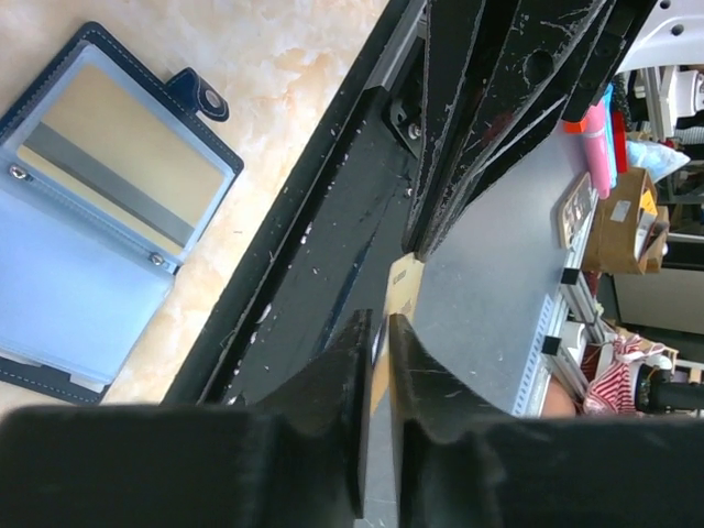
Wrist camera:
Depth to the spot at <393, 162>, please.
roughly 40.5 centimetres
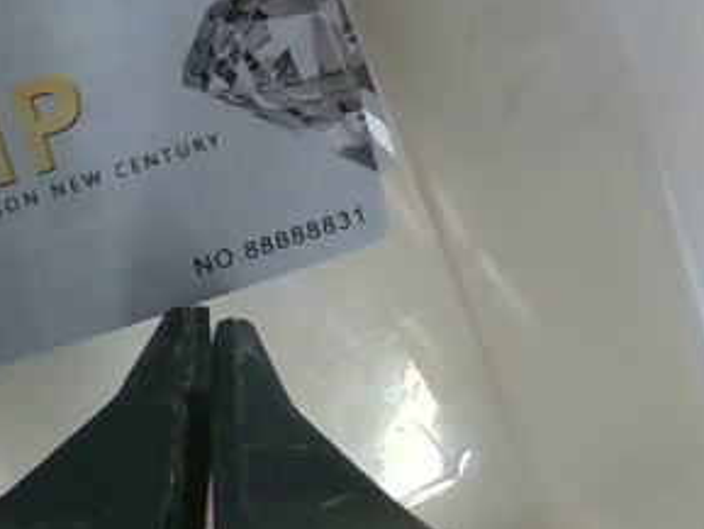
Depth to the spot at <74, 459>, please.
roughly 9.1 centimetres
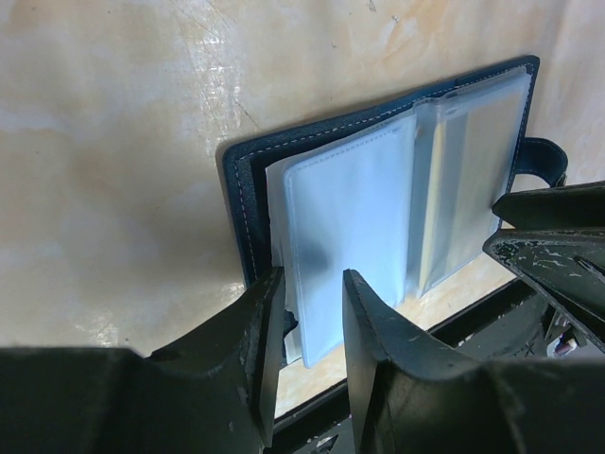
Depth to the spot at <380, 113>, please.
roughly 14.6 centimetres
